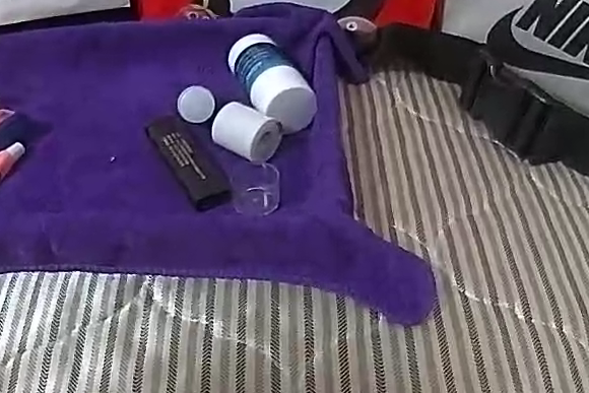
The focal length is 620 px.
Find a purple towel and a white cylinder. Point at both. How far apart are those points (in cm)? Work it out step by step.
Purple towel: pixel (89, 236), depth ≈ 29.2 cm
White cylinder: pixel (248, 130), depth ≈ 34.5 cm
Gap in the image plane ≈ 9.6 cm
Depth gap = 34.5 − 29.2 = 5.3 cm
Straight-line distance = √(gap in the image plane² + depth gap²) = √(9.6² + 5.3²) = 11.0 cm
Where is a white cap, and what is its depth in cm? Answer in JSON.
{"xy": [195, 104], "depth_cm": 37.4}
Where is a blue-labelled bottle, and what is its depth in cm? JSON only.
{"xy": [268, 73], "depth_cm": 37.0}
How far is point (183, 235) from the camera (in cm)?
29.0
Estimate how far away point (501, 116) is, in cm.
38.2
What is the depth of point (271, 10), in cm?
41.6
